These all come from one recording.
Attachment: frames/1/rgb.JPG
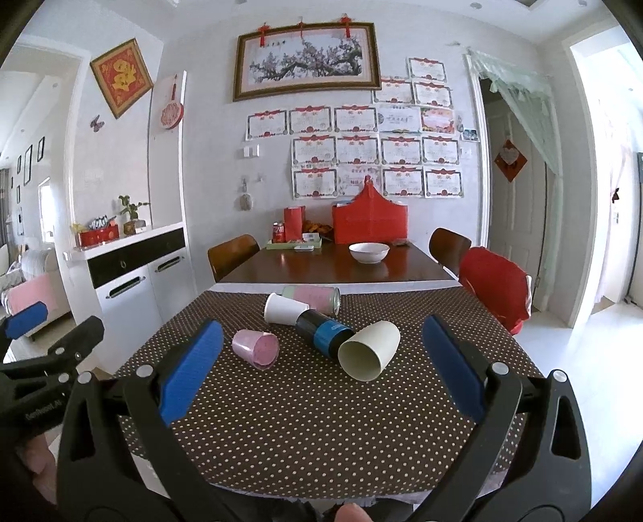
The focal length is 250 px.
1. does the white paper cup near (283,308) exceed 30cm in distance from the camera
Yes.
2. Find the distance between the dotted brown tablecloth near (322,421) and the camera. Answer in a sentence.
In camera coordinates, the dotted brown tablecloth near (322,421) has a depth of 28.4cm.
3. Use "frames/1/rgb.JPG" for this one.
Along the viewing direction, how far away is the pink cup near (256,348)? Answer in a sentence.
The depth of the pink cup near (256,348) is 38.6cm.
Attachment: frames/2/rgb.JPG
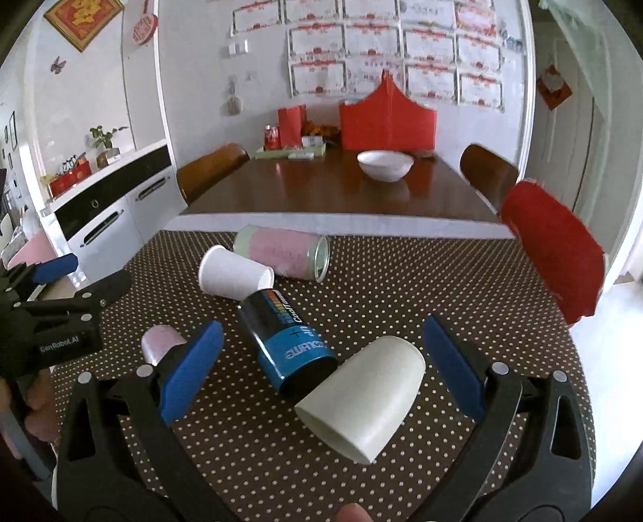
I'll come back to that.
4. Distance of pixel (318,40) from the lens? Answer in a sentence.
The scene depth at pixel (318,40) is 87.6cm.
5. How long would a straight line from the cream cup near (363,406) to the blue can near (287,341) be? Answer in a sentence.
A string stretched from the cream cup near (363,406) to the blue can near (287,341) would measure 8.8cm.
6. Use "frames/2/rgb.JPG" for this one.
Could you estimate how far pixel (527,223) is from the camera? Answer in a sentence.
Pixel (527,223) has a depth from the camera of 49.5cm.
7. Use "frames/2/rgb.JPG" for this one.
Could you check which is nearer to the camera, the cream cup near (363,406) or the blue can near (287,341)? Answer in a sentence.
Weighing the cream cup near (363,406) against the blue can near (287,341) for camera distance, the nearer is the cream cup.
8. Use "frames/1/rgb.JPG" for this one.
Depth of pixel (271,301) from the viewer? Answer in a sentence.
Measured from the camera, pixel (271,301) is 54.0cm away.
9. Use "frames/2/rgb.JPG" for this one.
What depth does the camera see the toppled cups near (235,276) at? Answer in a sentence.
The depth of the toppled cups near (235,276) is 30.3cm.
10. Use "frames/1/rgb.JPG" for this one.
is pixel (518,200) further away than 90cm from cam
Yes.
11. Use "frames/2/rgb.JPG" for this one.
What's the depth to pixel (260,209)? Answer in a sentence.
Along the camera's viewing axis, pixel (260,209) is 57.2cm out.
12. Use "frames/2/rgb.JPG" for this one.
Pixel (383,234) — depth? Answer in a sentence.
The range from the camera to pixel (383,234) is 44.9cm.
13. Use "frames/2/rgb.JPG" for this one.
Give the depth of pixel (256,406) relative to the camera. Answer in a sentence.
The distance between the lens and pixel (256,406) is 21.0cm.
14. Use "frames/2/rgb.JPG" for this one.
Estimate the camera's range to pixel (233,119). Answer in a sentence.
The scene depth at pixel (233,119) is 116.3cm.
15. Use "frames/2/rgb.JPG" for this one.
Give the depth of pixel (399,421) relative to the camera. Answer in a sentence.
Pixel (399,421) appears at a camera distance of 15.3cm.
